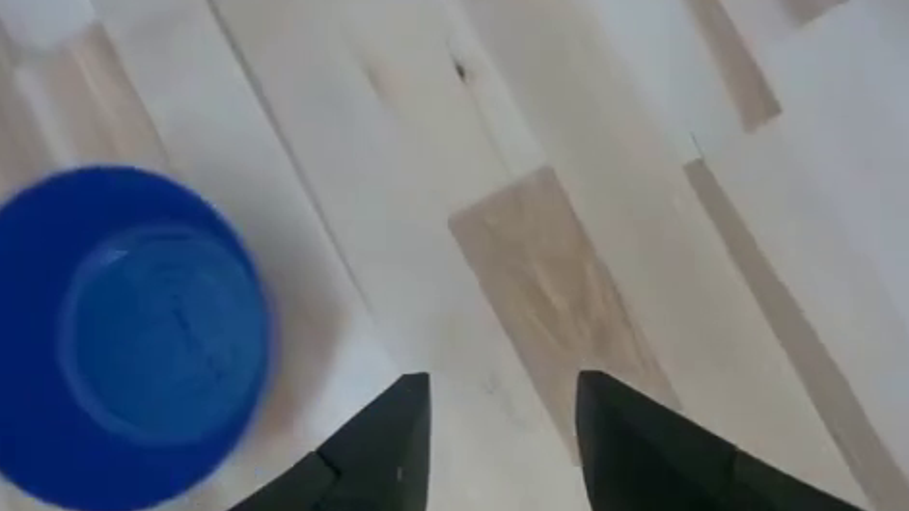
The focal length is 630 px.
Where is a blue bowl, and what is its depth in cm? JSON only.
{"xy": [110, 326], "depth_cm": 26.4}
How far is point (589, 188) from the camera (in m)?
0.251
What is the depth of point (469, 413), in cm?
25.4
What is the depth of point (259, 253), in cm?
26.3
